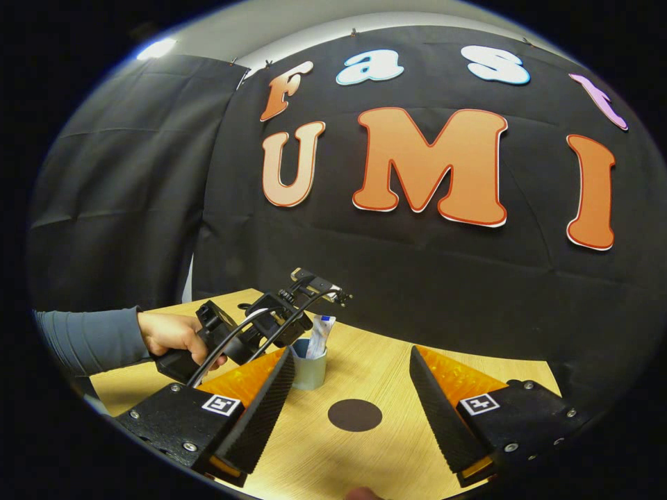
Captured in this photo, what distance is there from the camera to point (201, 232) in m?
0.84

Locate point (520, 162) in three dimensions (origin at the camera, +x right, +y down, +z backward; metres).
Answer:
(0.366, -0.204, -0.290)

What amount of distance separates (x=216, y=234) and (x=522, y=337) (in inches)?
43.59

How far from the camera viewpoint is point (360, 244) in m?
0.56

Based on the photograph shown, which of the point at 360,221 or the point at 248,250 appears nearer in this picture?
the point at 360,221

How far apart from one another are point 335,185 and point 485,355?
0.65m

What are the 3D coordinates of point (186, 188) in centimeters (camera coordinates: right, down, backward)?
(-60.5, -28.6, -73.2)

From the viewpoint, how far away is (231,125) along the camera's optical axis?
76.5cm

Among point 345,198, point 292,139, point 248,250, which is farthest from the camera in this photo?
point 248,250

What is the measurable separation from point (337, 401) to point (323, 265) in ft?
1.37

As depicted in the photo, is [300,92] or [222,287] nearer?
[300,92]

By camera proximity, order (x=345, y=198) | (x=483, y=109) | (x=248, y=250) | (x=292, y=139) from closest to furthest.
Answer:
(x=483, y=109) → (x=345, y=198) → (x=292, y=139) → (x=248, y=250)

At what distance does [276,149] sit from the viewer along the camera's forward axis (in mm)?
694

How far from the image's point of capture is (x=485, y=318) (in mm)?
405

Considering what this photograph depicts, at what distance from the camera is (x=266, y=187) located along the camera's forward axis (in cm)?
74.3

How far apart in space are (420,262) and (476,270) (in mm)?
130

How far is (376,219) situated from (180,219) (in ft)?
2.48

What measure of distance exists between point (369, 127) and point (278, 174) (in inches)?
14.04

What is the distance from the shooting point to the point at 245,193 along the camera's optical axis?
0.82 meters

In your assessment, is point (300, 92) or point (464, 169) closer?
point (464, 169)

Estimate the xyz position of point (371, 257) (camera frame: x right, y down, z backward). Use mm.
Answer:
(94, 21, -549)

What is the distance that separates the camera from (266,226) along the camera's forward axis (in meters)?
0.77

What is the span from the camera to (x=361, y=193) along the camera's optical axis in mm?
525
